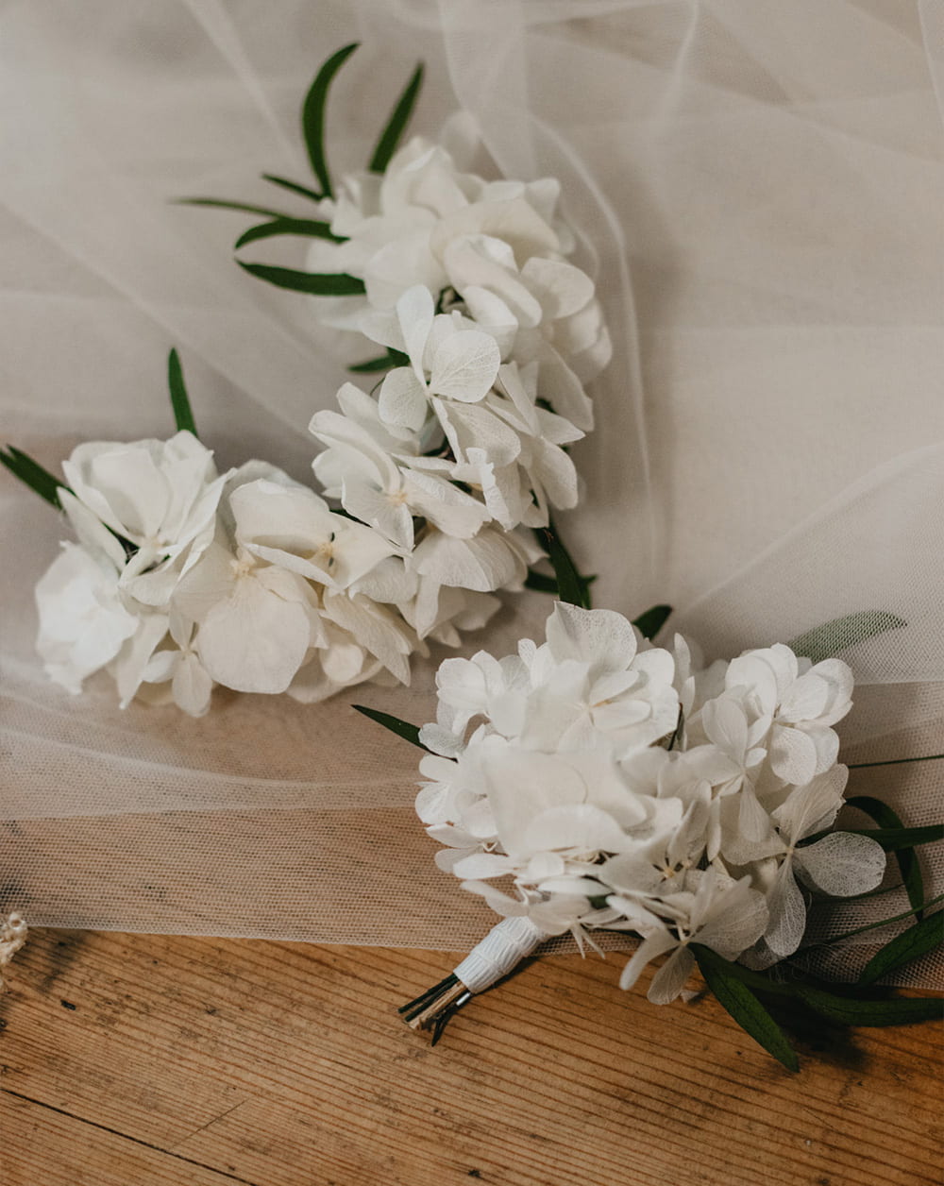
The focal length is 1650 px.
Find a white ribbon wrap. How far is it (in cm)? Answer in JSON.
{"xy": [499, 953], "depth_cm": 33.4}
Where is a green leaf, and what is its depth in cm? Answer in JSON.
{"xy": [319, 116], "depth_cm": 41.1}
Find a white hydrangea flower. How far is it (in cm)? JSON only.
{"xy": [637, 793], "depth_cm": 30.2}
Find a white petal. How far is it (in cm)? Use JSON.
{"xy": [254, 638], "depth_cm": 35.0}
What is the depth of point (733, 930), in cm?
30.9
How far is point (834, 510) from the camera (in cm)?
37.1
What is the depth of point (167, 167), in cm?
43.5
